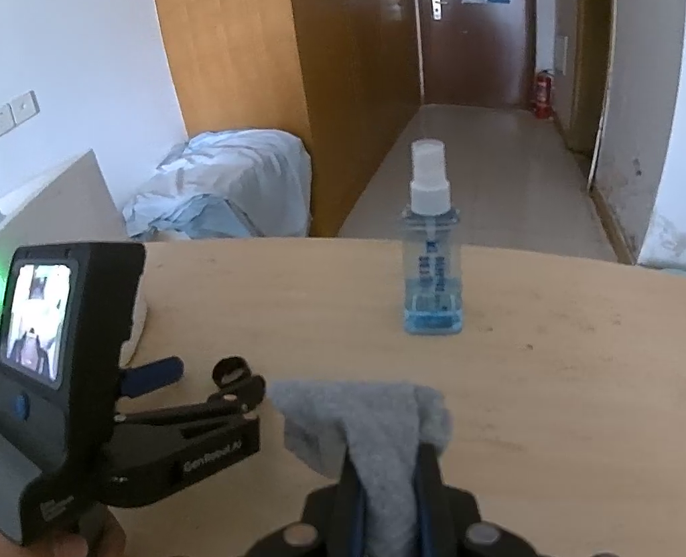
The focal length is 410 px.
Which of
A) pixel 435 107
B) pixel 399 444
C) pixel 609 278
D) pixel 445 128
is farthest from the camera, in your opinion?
pixel 435 107

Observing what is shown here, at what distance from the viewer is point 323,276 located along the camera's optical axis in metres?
0.346

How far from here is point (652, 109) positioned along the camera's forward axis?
1064 mm

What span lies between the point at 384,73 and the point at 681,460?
8.541ft

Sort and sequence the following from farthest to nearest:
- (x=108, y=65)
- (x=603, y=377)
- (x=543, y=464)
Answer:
(x=108, y=65), (x=603, y=377), (x=543, y=464)

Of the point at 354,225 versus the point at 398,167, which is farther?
the point at 398,167

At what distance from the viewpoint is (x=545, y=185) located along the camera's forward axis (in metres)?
2.055

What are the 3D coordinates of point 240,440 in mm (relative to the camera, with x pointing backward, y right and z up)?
(-177, -49, -73)

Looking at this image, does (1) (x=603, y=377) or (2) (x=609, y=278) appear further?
(2) (x=609, y=278)

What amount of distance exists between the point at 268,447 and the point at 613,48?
6.935 ft

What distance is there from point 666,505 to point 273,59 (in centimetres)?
159.1

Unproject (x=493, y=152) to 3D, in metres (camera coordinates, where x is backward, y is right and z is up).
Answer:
(-2.475, 0.947, 0.852)

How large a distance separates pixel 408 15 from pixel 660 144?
253.9cm

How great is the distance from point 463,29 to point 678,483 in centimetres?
381.8

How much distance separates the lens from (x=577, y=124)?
2.286m

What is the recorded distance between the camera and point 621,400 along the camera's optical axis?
0.662 ft

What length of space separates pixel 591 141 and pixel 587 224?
101.5 cm

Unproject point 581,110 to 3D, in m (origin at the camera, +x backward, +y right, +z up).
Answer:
(-2.211, 1.493, 1.186)

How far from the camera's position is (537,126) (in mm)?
2906

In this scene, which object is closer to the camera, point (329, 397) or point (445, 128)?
point (329, 397)

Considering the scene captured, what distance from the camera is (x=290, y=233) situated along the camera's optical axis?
149.7 centimetres

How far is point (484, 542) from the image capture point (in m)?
0.065

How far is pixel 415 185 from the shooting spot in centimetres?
22.7
